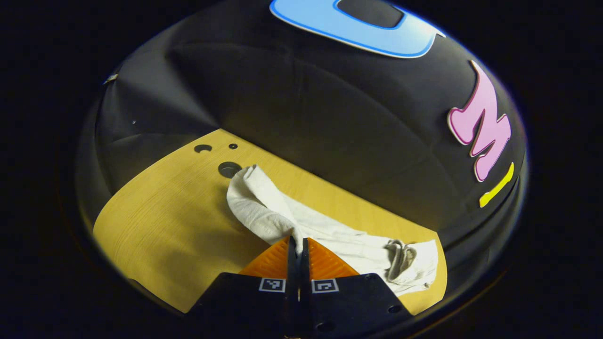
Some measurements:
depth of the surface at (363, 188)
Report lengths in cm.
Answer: 37.5cm
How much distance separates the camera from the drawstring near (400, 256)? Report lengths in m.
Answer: 0.243m
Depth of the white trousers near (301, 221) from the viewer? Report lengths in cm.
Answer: 26.4cm
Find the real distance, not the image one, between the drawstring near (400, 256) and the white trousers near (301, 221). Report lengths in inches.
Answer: 10.4in
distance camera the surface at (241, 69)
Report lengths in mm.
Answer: 211mm
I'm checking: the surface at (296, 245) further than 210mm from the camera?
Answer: no
